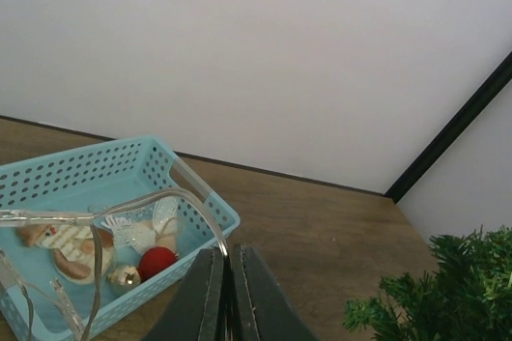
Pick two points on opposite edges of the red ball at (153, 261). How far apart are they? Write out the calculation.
True span ≈ 4.5 cm
Opposite edges: (138, 271), (170, 251)
Span in the image = √((170 − 138)² + (271 − 251)²) = 38 px
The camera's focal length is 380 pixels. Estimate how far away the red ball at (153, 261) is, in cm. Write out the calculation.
Depth = focal length × true span / span in the image = 380 × 4.5 / 38 = 45.0 cm
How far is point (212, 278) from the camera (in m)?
0.07
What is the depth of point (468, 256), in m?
0.29
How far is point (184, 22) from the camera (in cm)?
62.8
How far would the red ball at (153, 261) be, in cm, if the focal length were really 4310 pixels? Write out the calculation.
Depth = focal length × true span / span in the image = 4310 × 4.5 / 38 = 510.4 cm
